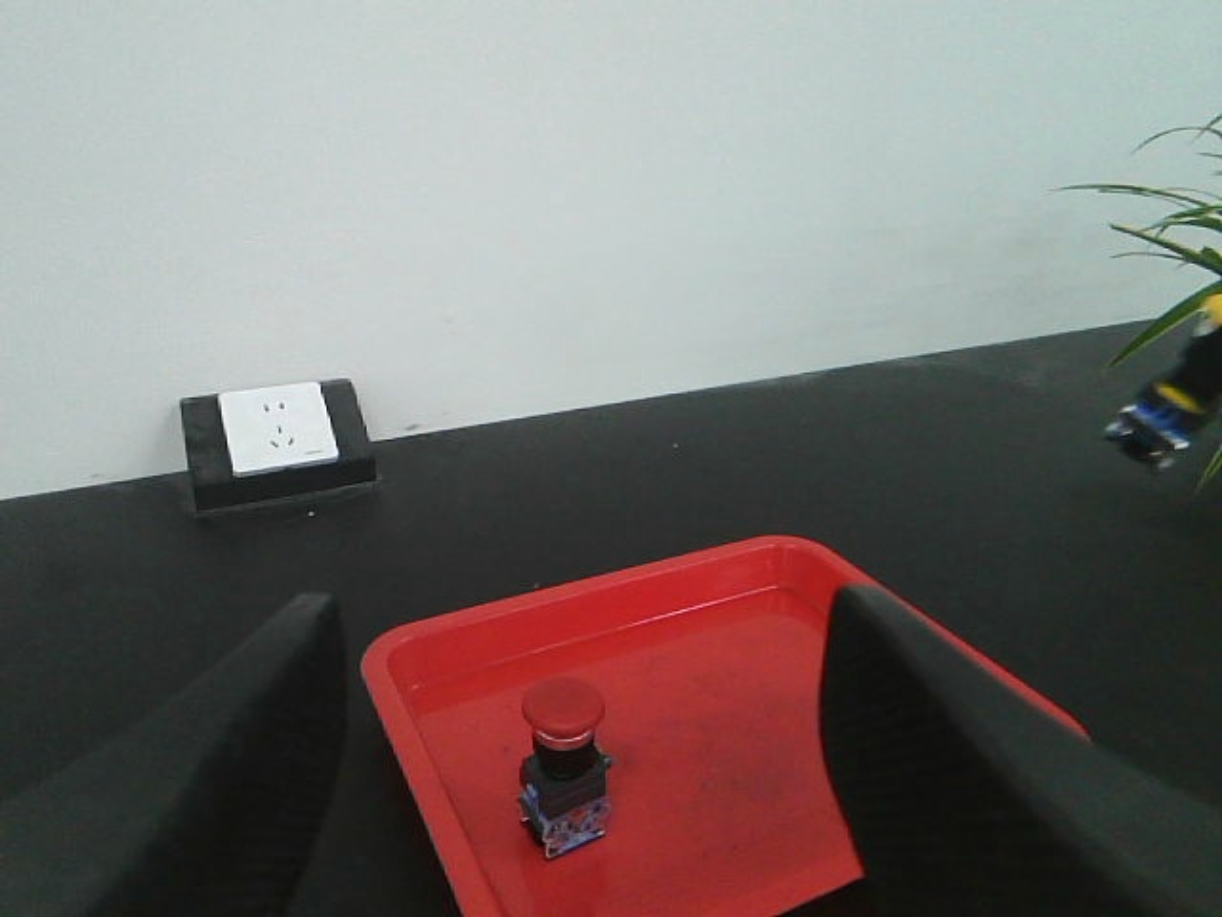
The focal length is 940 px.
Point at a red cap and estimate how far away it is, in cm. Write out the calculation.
Location: (562, 707)
Edges: (550, 681), (582, 744)
Apparent size = sqrt((582 - 550)**2 + (744 - 681)**2) = 71 px
Actual size ~ 3.3 cm
Distance from the camera = focal length * actual size / apparent size = 940 * 3.3 / 71 = 43.7 cm
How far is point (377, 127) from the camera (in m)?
0.819
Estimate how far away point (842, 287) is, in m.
1.108
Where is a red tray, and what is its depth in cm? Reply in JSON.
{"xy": [697, 644], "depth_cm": 61.0}
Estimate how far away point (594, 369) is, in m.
1.002
